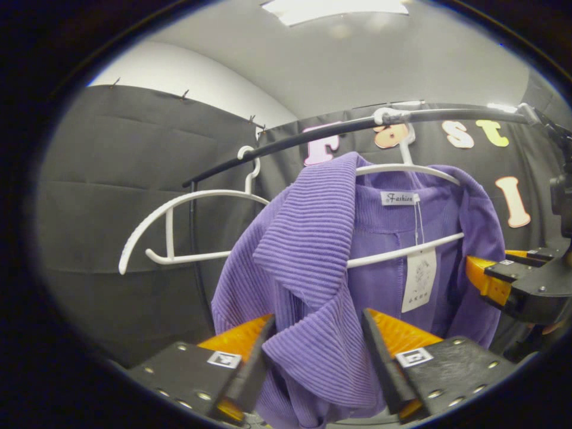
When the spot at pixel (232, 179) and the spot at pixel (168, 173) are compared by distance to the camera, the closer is the spot at pixel (168, 173).
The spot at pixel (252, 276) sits 14 centimeters from the camera.
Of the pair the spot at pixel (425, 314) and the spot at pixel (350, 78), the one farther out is the spot at pixel (350, 78).
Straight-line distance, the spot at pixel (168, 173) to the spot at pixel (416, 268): 104 centimeters.
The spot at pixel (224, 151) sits 112 centimeters from the camera.
